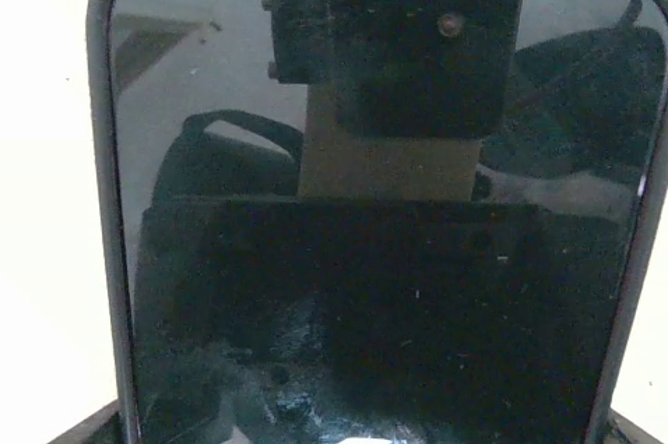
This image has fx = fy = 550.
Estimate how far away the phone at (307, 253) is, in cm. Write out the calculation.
Real size ~ 7.5 cm
Edges: (106, 253), (647, 253)
Apparent size = 647 - 106 = 541 px
Depth = focal length * real size / apparent size = 550 * 7.5 / 541 = 7.6 cm
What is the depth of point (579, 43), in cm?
6.7
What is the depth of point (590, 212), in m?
0.073
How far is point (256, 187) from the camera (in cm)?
7.3
